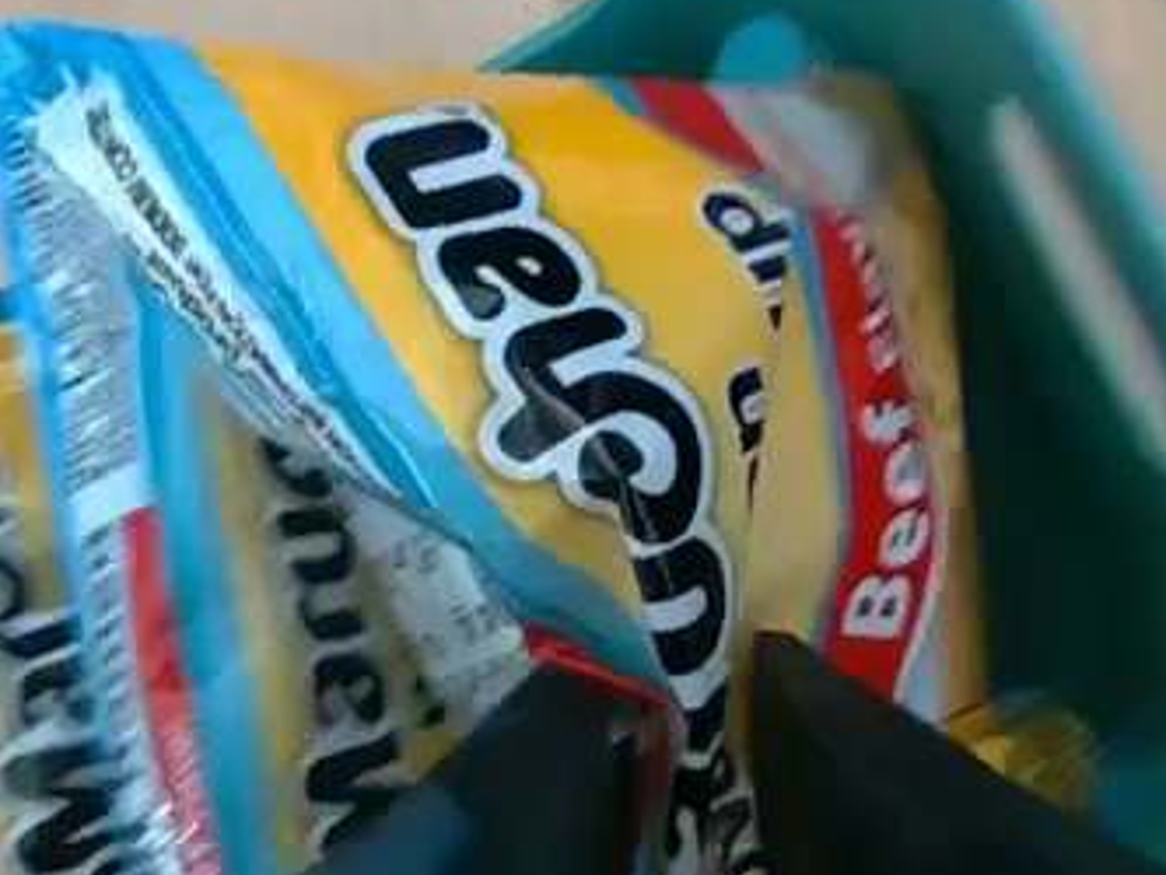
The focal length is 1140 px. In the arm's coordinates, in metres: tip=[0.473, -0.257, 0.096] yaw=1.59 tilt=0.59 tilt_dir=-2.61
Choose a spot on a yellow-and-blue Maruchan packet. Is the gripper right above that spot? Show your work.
Yellow-and-blue Maruchan packet: pixel (593, 432)
Where the gripper would land: (672, 674)
Gap right in the picture ≈ -0.002 m
Gap up in the picture ≈ 0.020 m
Picture right, in the arm's axes = (cos(yaw), sin(yaw)) = (cos(1.59), sin(1.59)) = (-0.019, 1.000)
Picture up, in the arm's axes = (-sin(yaw), cos(yaw)) = (-1.000, -0.019)
Move = gap right * picture right + gap up * picture up = -0.002 * (-0.019, 1.000) + 0.020 * (-1.000, -0.019) = (-0.020, -0.002) m
Goal = tip + move = (0.473, -0.257) + (-0.020, -0.002) = (0.453, -0.259) m
Distance to move = sqrt((-0.020)^2 + (-0.002)^2) = 0.02010 m
Lined up (within 0.02 m)? 0.02010 >= 0.02, so no
